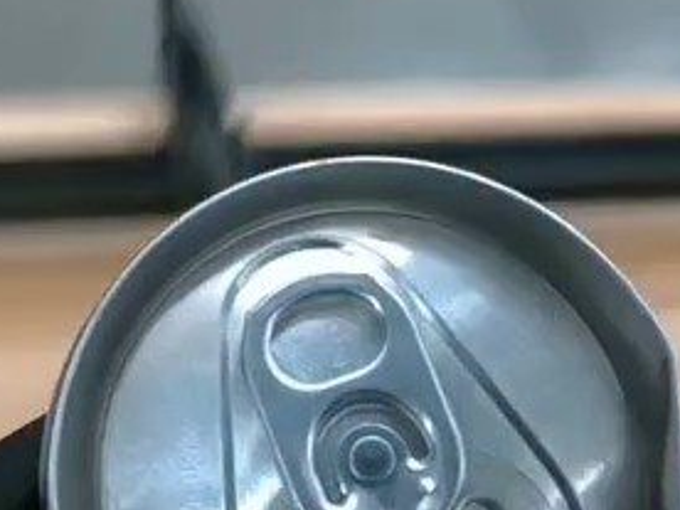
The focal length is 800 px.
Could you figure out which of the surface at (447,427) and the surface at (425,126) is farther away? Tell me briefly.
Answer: Farther: the surface at (425,126)
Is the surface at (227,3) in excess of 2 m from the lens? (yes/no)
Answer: no
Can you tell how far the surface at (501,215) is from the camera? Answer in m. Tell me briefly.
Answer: 0.081 m or so.
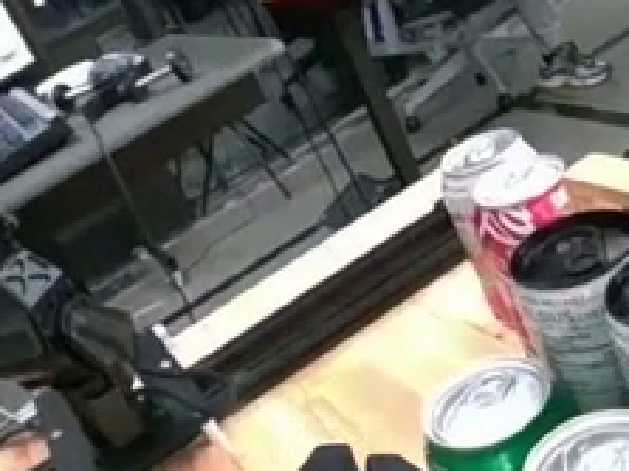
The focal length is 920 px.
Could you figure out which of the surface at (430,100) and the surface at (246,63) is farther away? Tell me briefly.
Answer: Farther: the surface at (430,100)
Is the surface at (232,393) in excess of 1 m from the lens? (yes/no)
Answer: no
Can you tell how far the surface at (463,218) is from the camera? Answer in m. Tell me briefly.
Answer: 0.592 m or so.
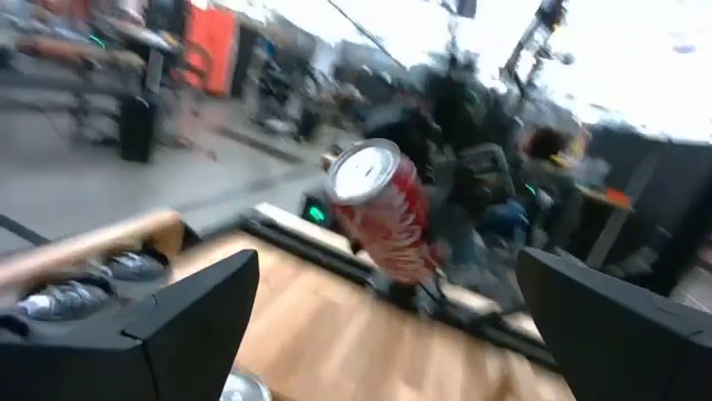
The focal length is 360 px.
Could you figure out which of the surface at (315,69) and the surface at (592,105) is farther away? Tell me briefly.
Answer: Farther: the surface at (315,69)
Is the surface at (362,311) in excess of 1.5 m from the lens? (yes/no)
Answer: no
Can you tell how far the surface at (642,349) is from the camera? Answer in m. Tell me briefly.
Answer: 0.065 m or so.
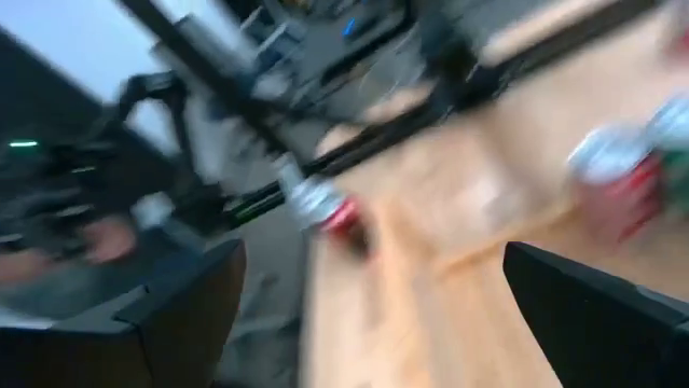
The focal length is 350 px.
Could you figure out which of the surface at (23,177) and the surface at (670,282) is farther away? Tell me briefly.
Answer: Farther: the surface at (23,177)
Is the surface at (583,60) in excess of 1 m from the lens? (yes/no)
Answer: no
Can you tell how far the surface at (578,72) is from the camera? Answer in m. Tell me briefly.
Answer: 0.543 m or so.
